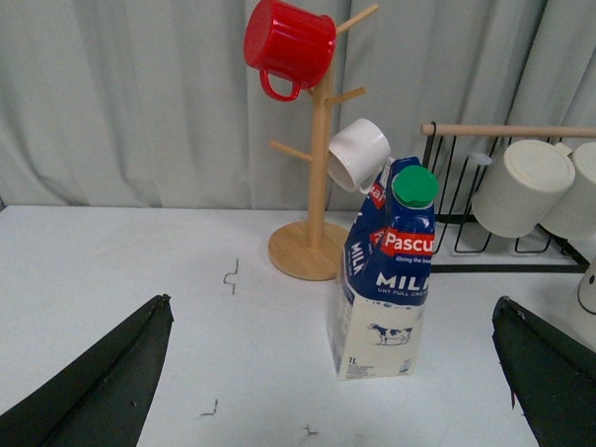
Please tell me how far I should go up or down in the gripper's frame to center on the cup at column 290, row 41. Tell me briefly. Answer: It's 2.8cm up.
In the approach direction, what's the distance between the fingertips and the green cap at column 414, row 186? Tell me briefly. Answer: Approximately 17.4cm.
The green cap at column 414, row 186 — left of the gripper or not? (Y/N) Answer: N
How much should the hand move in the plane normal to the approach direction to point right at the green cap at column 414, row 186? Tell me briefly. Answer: Move 8.0cm to the right and 5.1cm down.
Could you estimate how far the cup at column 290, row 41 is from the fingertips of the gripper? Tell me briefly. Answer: It measures 31.2cm.
